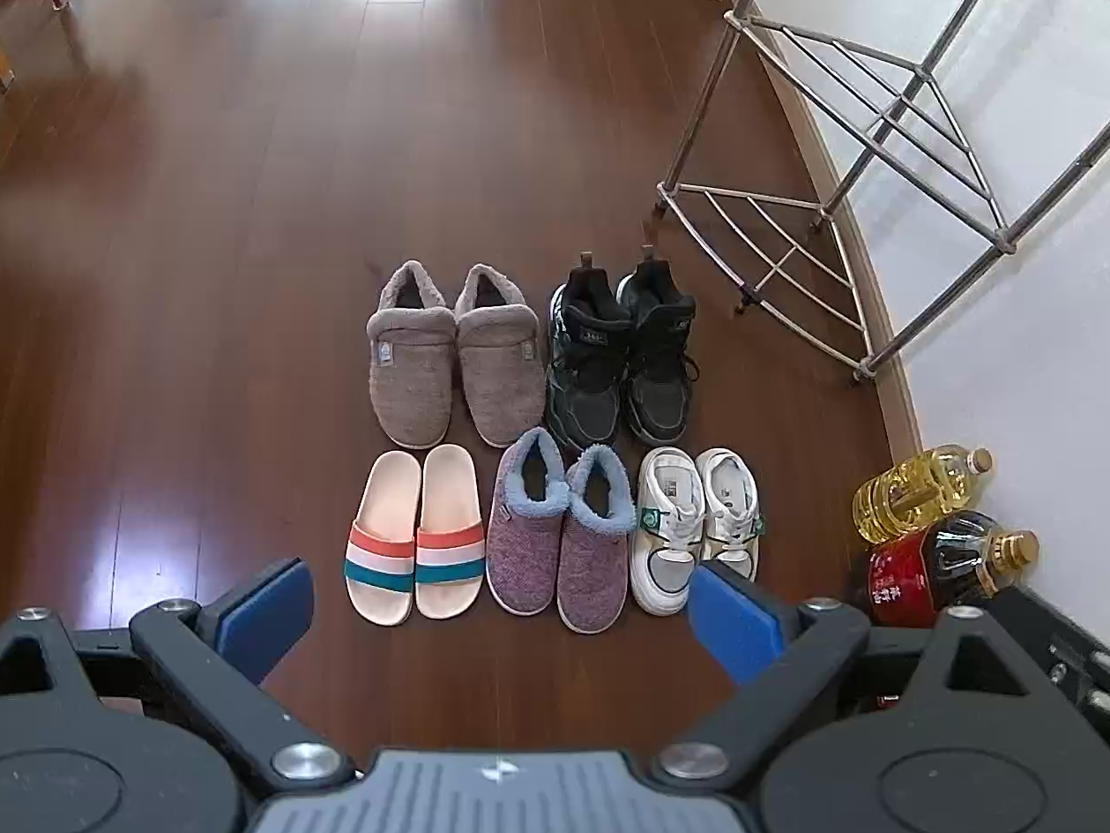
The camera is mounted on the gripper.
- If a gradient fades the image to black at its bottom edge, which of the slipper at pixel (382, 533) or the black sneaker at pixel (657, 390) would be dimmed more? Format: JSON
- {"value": "the slipper"}
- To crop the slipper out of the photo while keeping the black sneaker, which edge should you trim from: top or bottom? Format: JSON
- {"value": "bottom"}
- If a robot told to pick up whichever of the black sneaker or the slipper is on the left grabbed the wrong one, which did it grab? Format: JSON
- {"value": "the black sneaker"}
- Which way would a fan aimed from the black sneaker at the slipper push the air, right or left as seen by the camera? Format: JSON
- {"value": "left"}
